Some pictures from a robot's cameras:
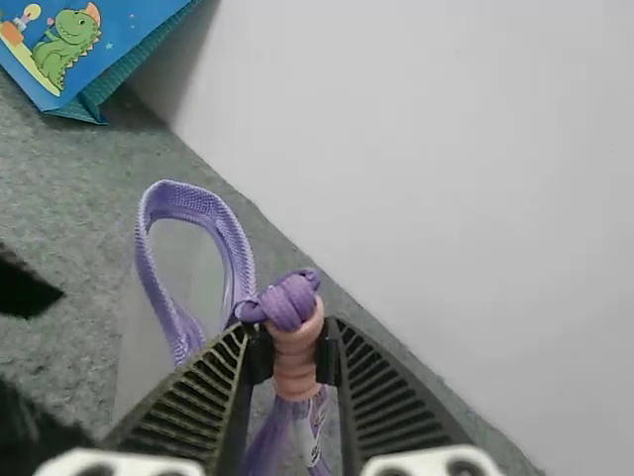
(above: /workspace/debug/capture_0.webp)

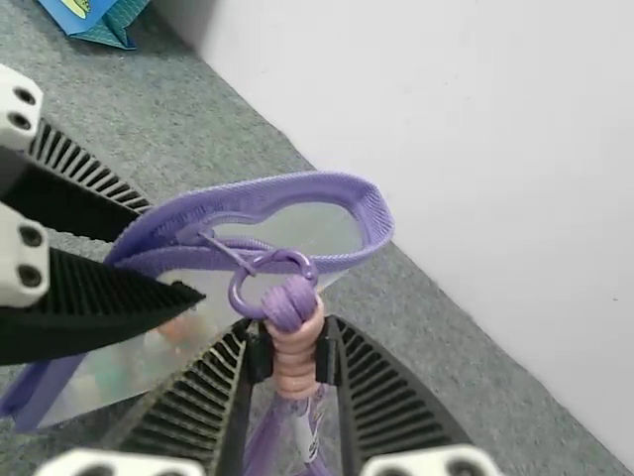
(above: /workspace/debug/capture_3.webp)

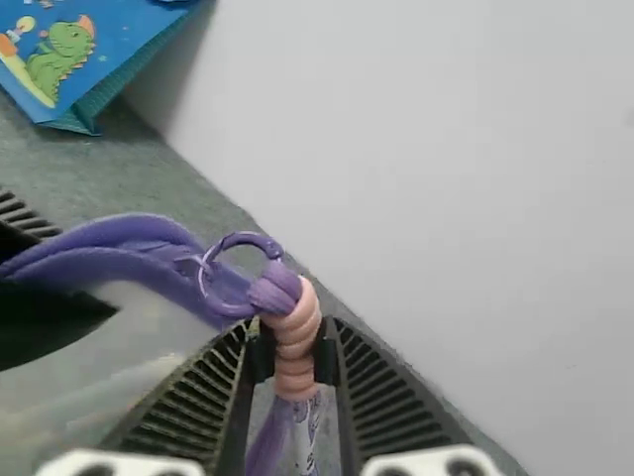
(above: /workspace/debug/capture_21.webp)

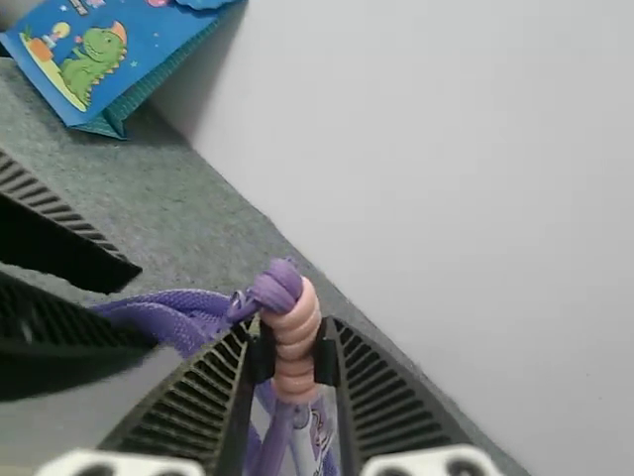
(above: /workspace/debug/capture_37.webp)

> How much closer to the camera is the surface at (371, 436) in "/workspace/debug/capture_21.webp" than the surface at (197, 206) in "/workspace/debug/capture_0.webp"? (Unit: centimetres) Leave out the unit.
12.6
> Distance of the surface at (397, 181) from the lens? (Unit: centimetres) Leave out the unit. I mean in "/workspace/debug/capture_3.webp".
51.8
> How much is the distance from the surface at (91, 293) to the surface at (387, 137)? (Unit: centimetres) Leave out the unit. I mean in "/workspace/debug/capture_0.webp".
32.6
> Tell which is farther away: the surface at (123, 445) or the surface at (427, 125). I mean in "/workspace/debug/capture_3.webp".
surface at (427, 125)
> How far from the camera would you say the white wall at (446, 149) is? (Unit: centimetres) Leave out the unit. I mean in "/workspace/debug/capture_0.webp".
45.7
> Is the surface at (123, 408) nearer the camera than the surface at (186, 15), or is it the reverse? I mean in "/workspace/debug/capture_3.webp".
surface at (123, 408)
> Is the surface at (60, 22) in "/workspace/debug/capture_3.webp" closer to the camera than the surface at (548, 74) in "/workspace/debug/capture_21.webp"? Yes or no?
no
